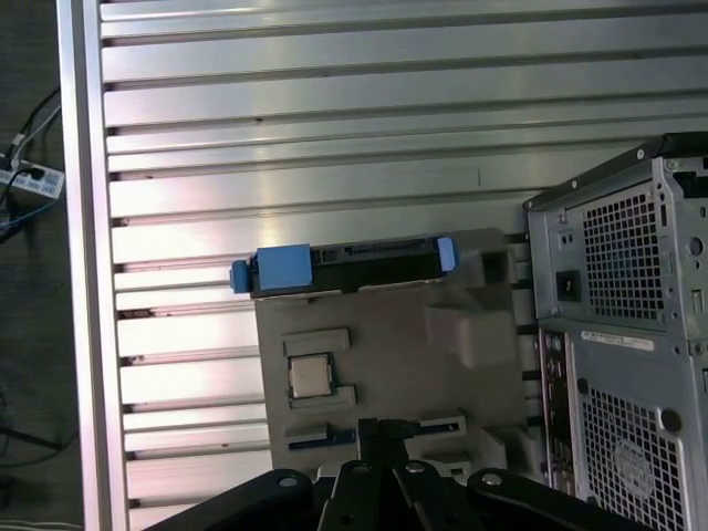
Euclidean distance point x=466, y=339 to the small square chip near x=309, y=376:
16 centimetres.
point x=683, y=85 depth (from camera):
39 centimetres.
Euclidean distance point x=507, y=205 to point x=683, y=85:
20 centimetres.
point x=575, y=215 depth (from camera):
33 centimetres.
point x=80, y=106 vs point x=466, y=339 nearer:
Point x=466, y=339.
